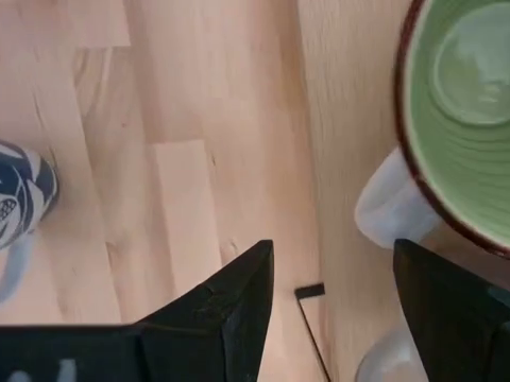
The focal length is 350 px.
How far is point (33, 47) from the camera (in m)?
0.261
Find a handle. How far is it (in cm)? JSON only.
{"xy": [21, 248], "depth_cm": 24.1}
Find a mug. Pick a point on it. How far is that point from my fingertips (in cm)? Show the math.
Where the fingertips would meet: at (339, 253), depth ≈ 10.9 cm
Mug: at (12, 175), depth ≈ 20.9 cm
Ahead = object depth - fingertip depth = 20.9 - 10.9 = 10.0 cm
Right of the fingertips ≈ -18.8 cm
Down from the fingertips ≈ -3.0 cm
Straight-line distance = √(ahead² + right² + down²) = √(10.0² + (-18.8)² + (-3.0)²) = 21.5 cm
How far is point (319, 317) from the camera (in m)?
0.340
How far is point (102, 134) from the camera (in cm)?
27.9
